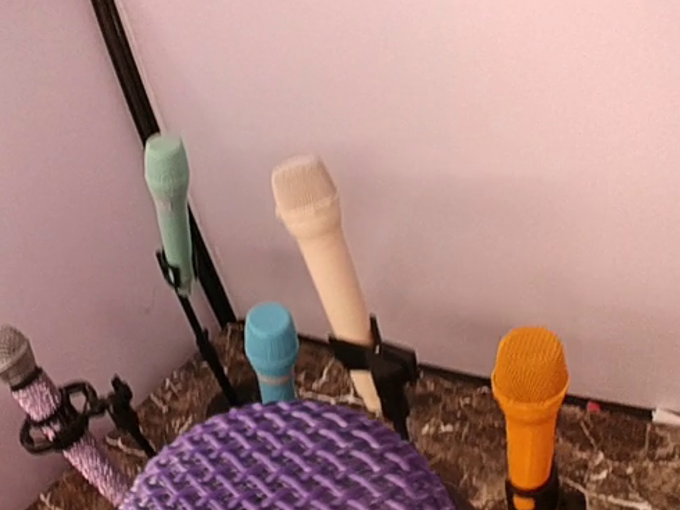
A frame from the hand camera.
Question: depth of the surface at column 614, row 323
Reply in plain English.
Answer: The surface at column 614, row 323 has a depth from the camera of 520 millimetres.

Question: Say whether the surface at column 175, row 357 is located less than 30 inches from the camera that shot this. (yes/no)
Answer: No.

